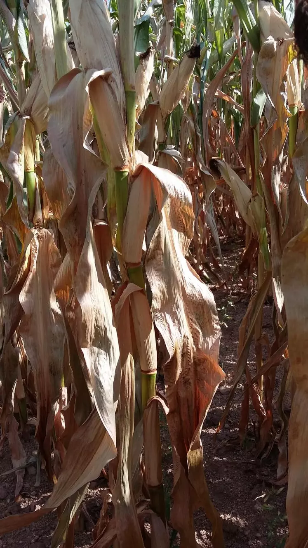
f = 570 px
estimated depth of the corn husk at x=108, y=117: 802 mm
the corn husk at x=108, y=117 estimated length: 145 mm
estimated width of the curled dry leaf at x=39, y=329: 77 mm
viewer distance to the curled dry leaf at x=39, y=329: 1047 mm
